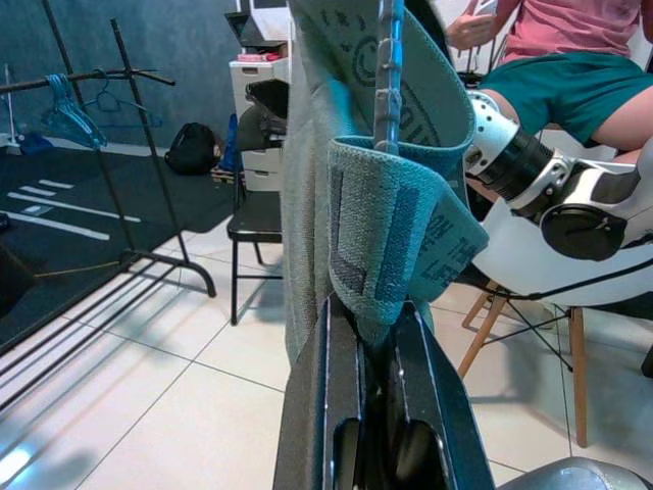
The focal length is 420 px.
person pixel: (570, 60)
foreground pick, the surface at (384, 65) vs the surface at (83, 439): the surface at (384, 65)
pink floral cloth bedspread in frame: NO
